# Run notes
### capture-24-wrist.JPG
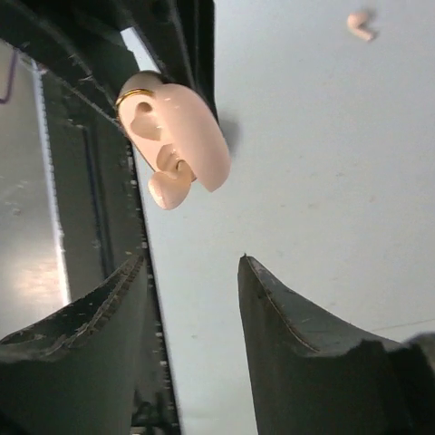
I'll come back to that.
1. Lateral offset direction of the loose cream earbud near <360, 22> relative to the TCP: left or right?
right
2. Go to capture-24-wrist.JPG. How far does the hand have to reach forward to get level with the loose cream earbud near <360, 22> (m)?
0.306 m
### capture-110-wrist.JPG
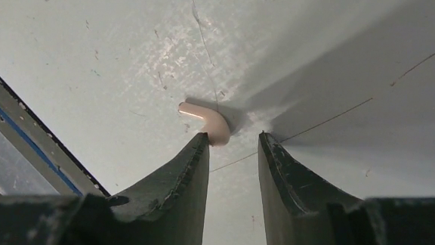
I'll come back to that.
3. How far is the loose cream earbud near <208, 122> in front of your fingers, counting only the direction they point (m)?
0.015 m
